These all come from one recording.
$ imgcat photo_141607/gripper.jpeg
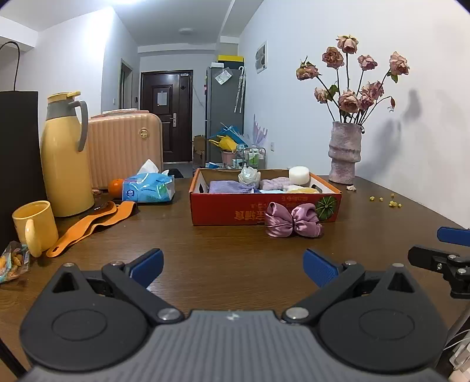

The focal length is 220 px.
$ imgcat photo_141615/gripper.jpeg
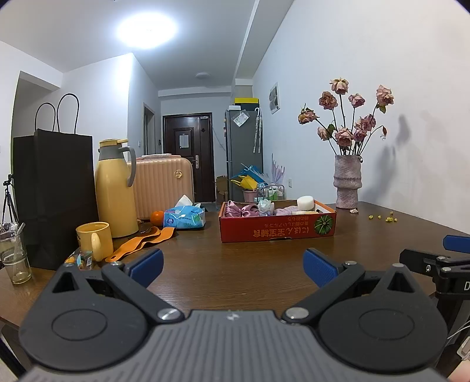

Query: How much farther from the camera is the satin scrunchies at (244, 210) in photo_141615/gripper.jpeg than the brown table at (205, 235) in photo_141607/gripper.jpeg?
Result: 0.251 m
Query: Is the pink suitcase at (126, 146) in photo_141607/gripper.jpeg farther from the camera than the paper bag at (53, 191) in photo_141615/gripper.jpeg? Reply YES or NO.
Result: YES
